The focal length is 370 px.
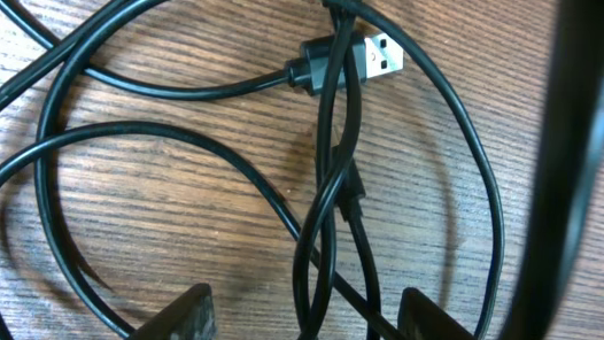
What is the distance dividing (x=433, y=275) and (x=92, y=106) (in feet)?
0.390

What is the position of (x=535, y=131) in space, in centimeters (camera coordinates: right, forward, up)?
(8.5, 13.2, 1.4)

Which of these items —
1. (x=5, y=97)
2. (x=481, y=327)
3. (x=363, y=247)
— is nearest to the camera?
(x=5, y=97)

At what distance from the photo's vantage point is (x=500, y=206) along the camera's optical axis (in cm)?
12.5

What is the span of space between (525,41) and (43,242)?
0.159 meters

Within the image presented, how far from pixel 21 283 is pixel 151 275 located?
0.032 meters

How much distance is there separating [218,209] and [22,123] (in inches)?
2.07

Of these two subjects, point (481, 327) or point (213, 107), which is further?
point (481, 327)

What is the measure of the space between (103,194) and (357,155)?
0.073 meters

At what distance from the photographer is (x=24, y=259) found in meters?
0.097

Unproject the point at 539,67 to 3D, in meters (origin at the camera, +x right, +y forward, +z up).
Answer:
(0.083, 0.128, 0.036)

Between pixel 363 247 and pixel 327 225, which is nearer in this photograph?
pixel 327 225

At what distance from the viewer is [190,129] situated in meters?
0.102

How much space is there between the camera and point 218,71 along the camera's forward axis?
0.102 m

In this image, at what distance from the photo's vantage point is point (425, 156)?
0.122m

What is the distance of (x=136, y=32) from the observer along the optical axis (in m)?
0.095

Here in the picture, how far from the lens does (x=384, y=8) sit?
0.362 feet

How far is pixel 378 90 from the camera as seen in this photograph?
11.4 cm

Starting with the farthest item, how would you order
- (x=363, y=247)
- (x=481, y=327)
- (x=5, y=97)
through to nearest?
1. (x=481, y=327)
2. (x=363, y=247)
3. (x=5, y=97)

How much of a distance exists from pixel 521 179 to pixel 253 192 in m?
0.098

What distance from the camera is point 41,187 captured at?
0.093 metres

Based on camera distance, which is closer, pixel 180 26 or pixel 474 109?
pixel 180 26

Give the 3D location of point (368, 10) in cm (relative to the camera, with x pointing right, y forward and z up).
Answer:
(1.6, 9.1, 3.9)
